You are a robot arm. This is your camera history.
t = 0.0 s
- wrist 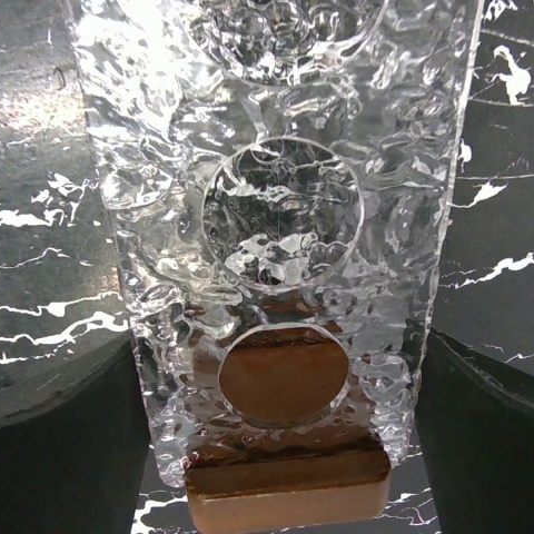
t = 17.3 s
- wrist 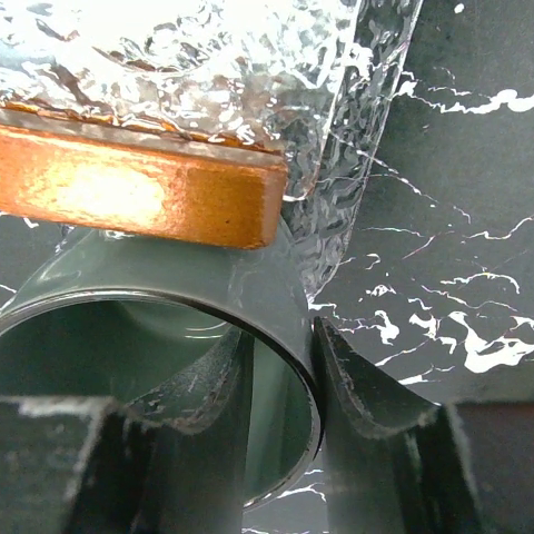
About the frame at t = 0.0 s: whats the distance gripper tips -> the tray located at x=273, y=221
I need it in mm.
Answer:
roughly 66 millimeters
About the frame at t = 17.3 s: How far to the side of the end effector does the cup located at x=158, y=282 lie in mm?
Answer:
left: 26 millimeters
